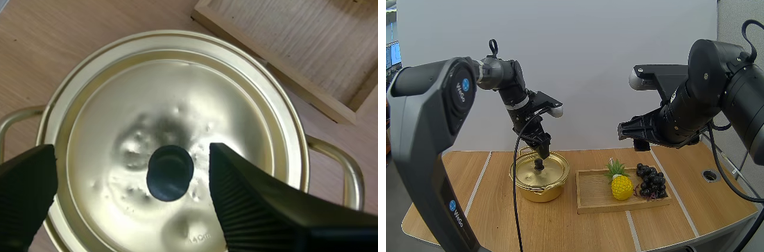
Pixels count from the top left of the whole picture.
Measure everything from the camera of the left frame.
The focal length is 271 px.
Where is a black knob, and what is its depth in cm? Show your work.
Location: (170, 172)
Edge pixels: (165, 201), (174, 145)
Apparent span = sqrt((174 - 165)^2 + (201 - 145)^2) = 57 px
Actual span: about 3.2 cm
Distance = focal length * actual span / apparent span = 271 * 3.2 / 57 = 15.2 cm
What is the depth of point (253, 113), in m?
0.17
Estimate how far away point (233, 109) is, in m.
0.17
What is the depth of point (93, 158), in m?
0.17
